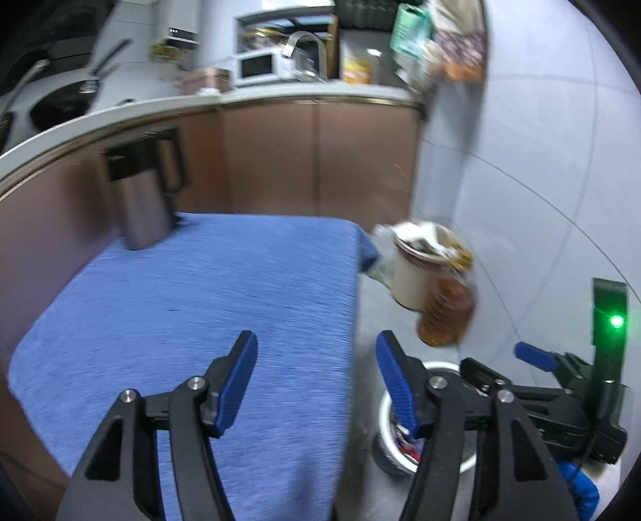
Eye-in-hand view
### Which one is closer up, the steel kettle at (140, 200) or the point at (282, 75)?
The steel kettle at (140, 200), I think.

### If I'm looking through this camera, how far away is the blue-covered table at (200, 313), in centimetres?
It's roughly 30.1cm from the lens.

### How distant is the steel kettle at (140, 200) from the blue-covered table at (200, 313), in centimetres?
~30.3cm

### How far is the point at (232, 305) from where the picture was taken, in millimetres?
Its depth is about 314mm.

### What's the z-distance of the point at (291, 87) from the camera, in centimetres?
Around 82.2cm.

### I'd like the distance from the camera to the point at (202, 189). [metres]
Roughly 0.930m.

